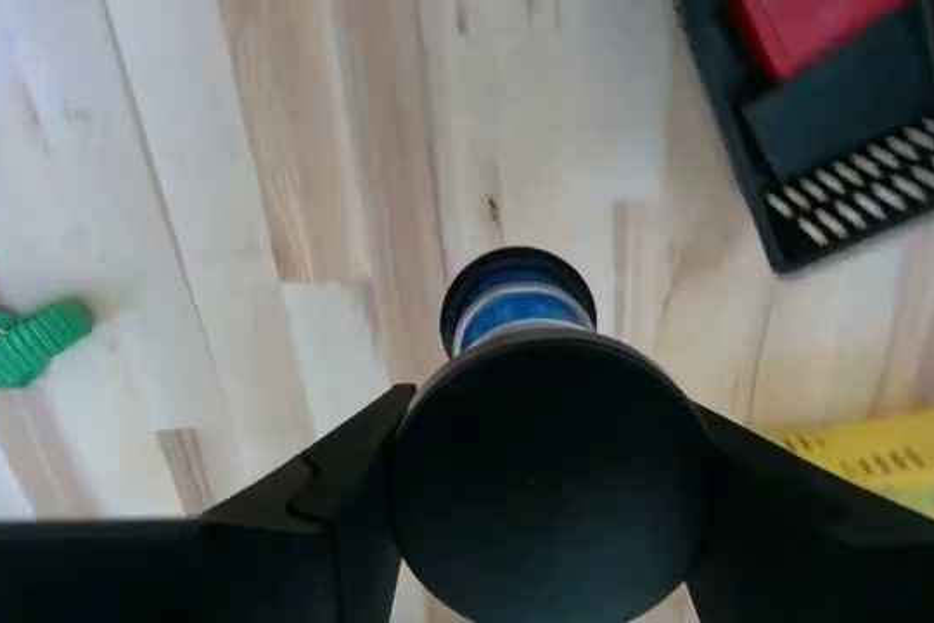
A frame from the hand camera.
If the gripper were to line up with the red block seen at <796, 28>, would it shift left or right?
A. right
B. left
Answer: A.
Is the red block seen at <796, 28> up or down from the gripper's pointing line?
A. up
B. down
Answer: A.
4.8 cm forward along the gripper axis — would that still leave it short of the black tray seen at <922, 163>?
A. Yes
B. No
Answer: A.
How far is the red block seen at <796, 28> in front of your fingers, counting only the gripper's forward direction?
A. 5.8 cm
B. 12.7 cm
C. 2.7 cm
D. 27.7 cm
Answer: B.
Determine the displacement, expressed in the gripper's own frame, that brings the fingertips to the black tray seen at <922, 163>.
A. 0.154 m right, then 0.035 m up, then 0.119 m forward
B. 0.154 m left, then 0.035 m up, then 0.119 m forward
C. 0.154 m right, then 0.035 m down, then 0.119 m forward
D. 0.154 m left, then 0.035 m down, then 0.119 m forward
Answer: A.
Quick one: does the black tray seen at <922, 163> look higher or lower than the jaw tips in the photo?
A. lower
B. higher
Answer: B.
